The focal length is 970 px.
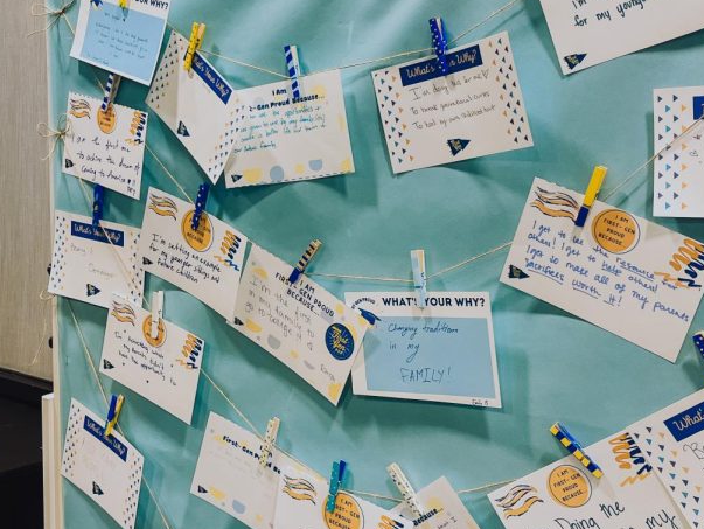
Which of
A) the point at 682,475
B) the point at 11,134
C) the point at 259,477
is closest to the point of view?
the point at 682,475

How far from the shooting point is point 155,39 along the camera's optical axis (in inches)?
50.1

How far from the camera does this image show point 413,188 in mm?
1125

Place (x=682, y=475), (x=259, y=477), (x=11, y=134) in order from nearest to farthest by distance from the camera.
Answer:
(x=682, y=475), (x=259, y=477), (x=11, y=134)

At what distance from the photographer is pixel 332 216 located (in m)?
1.18

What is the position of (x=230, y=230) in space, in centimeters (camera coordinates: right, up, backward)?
(-16, 4, -124)

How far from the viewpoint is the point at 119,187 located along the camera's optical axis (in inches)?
52.3

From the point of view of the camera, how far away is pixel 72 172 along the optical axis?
1376 millimetres

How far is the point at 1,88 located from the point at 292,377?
115 centimetres

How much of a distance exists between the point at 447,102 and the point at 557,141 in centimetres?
13

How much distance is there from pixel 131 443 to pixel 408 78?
2.15 ft

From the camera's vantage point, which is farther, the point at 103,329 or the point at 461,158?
the point at 103,329

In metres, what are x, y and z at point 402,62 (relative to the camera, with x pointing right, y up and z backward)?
(0.06, 0.23, -1.11)

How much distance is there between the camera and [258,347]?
125 centimetres

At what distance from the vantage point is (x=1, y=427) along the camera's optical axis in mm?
1874

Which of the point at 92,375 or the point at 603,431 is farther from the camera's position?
the point at 92,375

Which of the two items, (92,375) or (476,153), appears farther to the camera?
(92,375)

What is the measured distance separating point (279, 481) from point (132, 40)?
0.61 metres

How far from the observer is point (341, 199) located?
117cm

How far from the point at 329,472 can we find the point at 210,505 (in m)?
0.20

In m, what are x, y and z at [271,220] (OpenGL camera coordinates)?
(-0.10, 0.06, -1.22)

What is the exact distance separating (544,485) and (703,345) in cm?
23

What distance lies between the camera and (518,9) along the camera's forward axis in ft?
3.42
